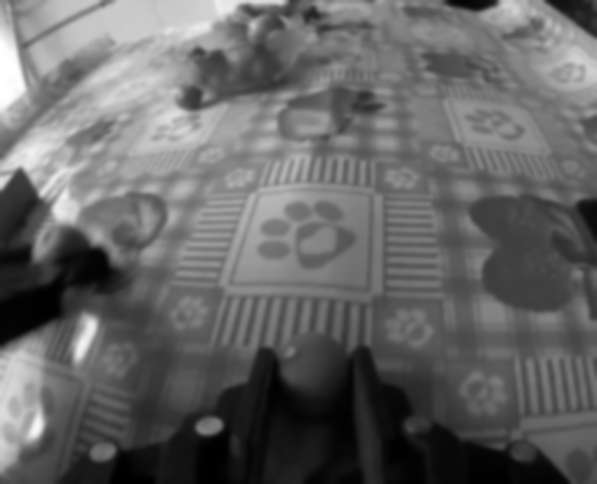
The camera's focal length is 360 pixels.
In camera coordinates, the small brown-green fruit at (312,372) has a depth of 0.10 m.
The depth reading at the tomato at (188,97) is 0.29 m.
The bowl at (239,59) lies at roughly 0.28 m from the camera.
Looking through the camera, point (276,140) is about 0.24 m away.
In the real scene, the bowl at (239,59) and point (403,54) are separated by 0.17 m, point to point.
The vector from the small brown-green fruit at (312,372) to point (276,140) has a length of 0.18 m.
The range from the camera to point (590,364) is 0.11 m.
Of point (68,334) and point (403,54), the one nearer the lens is point (68,334).
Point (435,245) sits 0.16 m from the camera.
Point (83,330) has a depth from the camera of 0.16 m.
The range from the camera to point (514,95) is 0.26 m.
